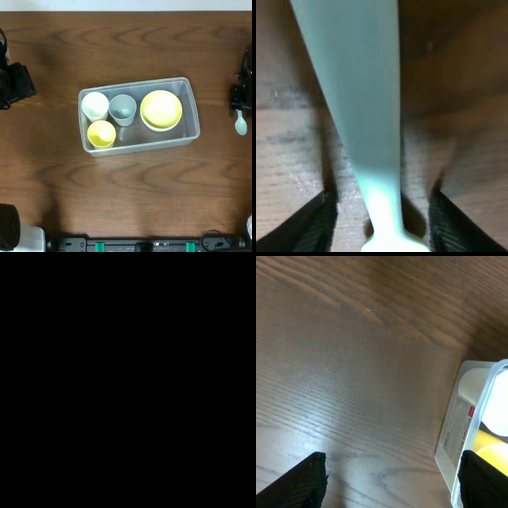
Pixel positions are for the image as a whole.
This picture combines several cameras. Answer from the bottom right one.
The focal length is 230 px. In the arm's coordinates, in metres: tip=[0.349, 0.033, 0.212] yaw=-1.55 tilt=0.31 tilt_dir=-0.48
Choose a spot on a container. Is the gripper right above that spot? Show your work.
Container: pixel (456, 428)
Where the gripper would land: (361, 376)
Error right in the picture ~ 0.120 m
Error up in the picture ~ -0.061 m
Picture right, in the arm's axes = (cos(yaw), sin(yaw)) = (cos(-1.55), sin(-1.55)) = (0.021, -1.000)
Picture up, in the arm's axes = (-sin(yaw), cos(yaw)) = (1.000, 0.021)
Move = error right * picture right + error up * picture up = 0.120 * (0.021, -1.000) + (-0.061) * (1.000, 0.021) = (-0.058, -0.121) m
Goal = tip + move = (0.349, 0.033) + (-0.058, -0.121) = (0.291, -0.088) m
Distance to move = sqrt((-0.058)**2 + (-0.121)**2) = 0.134 m
Lined up (within 0.02 m)? 0.134 >= 0.02, so no
